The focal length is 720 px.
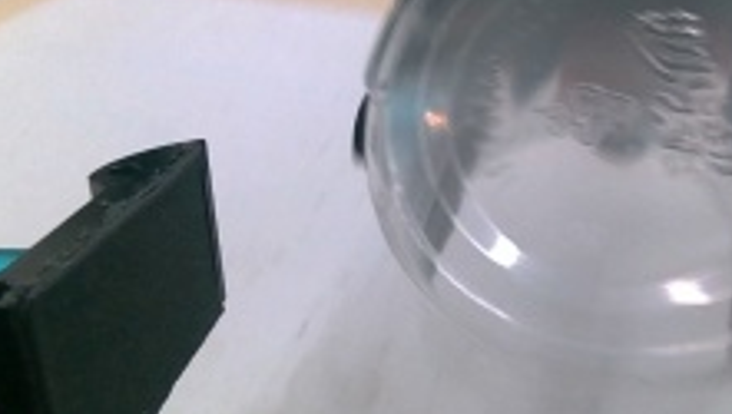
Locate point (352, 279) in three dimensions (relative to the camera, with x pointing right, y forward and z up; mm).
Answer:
(-4, 313, -31)

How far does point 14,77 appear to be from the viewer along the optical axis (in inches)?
18.01

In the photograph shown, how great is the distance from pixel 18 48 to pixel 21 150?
0.128 m

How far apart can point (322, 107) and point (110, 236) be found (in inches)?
14.07

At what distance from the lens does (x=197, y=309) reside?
0.098 meters

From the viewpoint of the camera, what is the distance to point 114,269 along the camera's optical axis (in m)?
0.080

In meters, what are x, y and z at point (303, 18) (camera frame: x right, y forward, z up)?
(-0.045, 0.535, 0.139)

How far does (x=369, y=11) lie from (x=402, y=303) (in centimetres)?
31.4

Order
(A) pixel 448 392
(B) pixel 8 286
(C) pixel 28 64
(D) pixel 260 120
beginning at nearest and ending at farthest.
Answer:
(B) pixel 8 286 < (A) pixel 448 392 < (D) pixel 260 120 < (C) pixel 28 64

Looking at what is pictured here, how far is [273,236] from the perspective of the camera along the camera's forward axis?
13.26 inches

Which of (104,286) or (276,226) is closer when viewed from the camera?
(104,286)

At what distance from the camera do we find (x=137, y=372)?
85 millimetres

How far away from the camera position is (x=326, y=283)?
313mm

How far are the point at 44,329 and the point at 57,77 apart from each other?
427mm

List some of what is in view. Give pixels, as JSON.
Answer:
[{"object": "cup", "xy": [627, 117]}]

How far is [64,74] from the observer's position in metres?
0.461

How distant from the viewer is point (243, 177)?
14.75 inches

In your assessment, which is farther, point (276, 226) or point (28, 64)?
point (28, 64)
